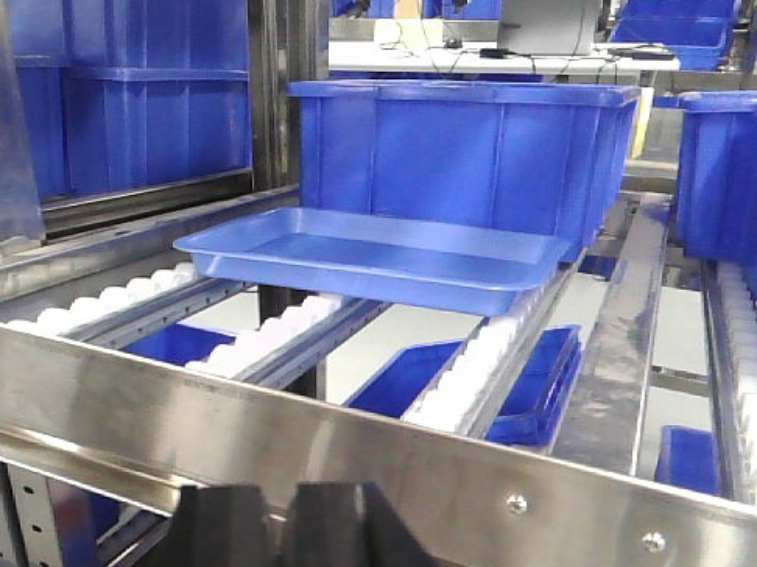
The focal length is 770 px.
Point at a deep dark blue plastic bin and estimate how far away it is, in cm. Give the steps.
Pixel: (186, 130)
Edges: (158, 70), (158, 183)
Size in the image = 183 − 70 = 113 px
Real size ≈ 13.4 cm
Depth = focal length × real size ÷ size in the image = 770 × 13.4 ÷ 113 = 91.3 cm
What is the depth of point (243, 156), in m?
1.112
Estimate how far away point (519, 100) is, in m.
0.746
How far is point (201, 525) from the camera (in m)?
0.099
